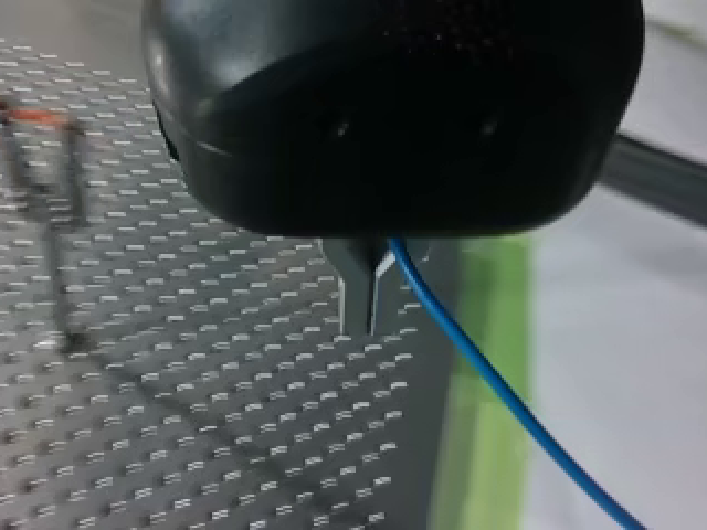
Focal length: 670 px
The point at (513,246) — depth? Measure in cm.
roughly 49.6 cm
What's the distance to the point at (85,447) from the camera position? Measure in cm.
roughly 33.3 cm
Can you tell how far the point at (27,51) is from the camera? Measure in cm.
roughly 48.3 cm
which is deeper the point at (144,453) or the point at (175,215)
the point at (175,215)
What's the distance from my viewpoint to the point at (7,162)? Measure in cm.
roughly 25.9 cm
